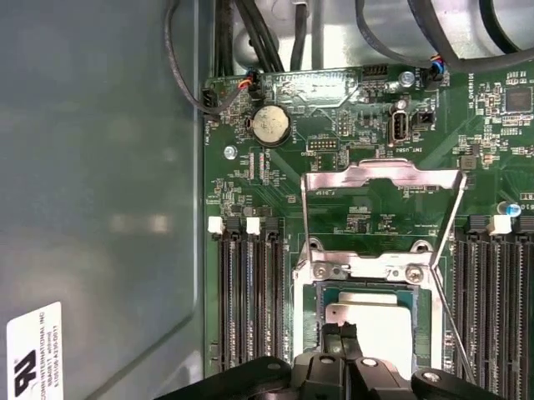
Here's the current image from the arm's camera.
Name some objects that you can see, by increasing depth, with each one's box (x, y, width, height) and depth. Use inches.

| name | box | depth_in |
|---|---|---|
| black cable | [408, 0, 126, 73] | 4.7 |
| black RAM slot | [496, 238, 17, 159] | 6.2 |
| black cable | [164, 0, 77, 115] | 6.3 |
| black RAM slot | [486, 239, 15, 154] | 6.3 |
| black RAM slot | [476, 240, 14, 148] | 6.4 |
| black RAM slot | [462, 240, 17, 137] | 6.4 |
| black RAM slot | [452, 240, 15, 138] | 6.4 |
| black cable | [479, 0, 42, 54] | 6.5 |
| metal CPU socket bracket | [293, 158, 180, 224] | 6.9 |
| black RAM slot | [270, 238, 15, 120] | 7.2 |
| black RAM slot | [253, 239, 13, 119] | 7.2 |
| green motherboard | [204, 64, 330, 334] | 7.3 |
| black RAM slot | [217, 233, 14, 139] | 7.3 |
| black cable | [242, 0, 42, 72] | 7.6 |
| black cable | [234, 0, 40, 72] | 7.7 |
| black cable | [290, 4, 17, 67] | 7.7 |
| black cable | [213, 0, 11, 77] | 8.0 |
| black cable | [221, 0, 13, 76] | 8.0 |

